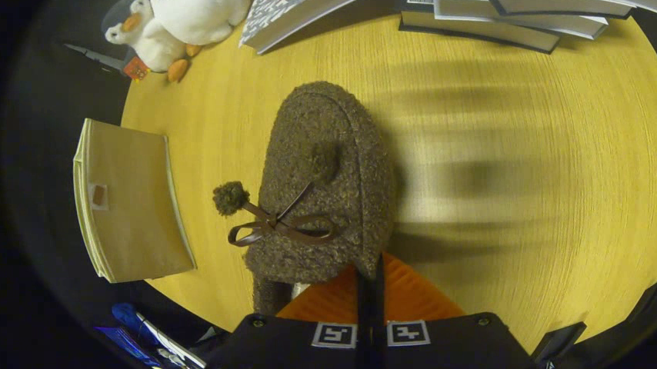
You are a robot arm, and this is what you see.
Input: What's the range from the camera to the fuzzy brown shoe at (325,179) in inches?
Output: approx. 5.4 inches
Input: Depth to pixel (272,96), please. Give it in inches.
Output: approx. 11.3 inches
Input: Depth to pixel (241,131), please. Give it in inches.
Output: approx. 12.0 inches
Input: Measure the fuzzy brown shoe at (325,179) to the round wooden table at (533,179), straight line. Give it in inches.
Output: approx. 7.2 inches
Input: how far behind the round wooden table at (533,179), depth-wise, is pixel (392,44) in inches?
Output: approx. 2.2 inches
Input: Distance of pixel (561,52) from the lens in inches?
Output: approx. 5.5 inches
